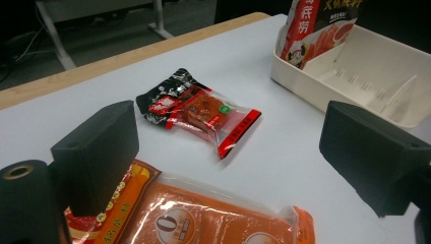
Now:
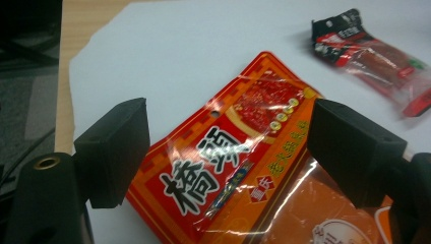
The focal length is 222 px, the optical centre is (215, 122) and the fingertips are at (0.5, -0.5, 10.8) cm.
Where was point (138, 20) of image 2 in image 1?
out of view
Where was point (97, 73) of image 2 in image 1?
out of view
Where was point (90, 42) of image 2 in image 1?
out of view
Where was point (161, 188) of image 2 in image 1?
out of view
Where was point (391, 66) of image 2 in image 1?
[202, 121]
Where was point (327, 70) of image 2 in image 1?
[162, 133]
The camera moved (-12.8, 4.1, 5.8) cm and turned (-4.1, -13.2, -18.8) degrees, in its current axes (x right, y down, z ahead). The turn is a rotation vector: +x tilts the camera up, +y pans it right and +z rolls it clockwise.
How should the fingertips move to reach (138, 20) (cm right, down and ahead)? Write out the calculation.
In image 1: out of view, so can't triangulate
Estimated depth ≈ 26.1 cm
Right of the camera = (x - centre x) × depth / focal length = (138 - 215) × 26.1 / 222 = -9.1 cm
Down from the camera = (y - centre y) × depth / focal length = (20 - 122) × 26.1 / 222 = -12.0 cm
From the fingertips = (right, down, depth) - fingertips = (-9.1, -12.0, 26.1) - (0.5, -0.5, 10.8) = (-9.6, -11.5, 15.3) cm
Is that point where the fingertips would close? no
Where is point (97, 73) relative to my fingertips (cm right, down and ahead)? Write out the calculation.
In image 1: out of view, so can't triangulate
Estimated depth ≈ 20.2 cm
Right of the camera ≈ -10.9 cm
Down from the camera ≈ -4.5 cm
From the fingertips = (right, down, depth) - fingertips = (-10.9, -4.5, 20.2) - (0.5, -0.5, 10.8) = (-11.4, -4.0, 9.4) cm
Is that point where the fingertips would close? no
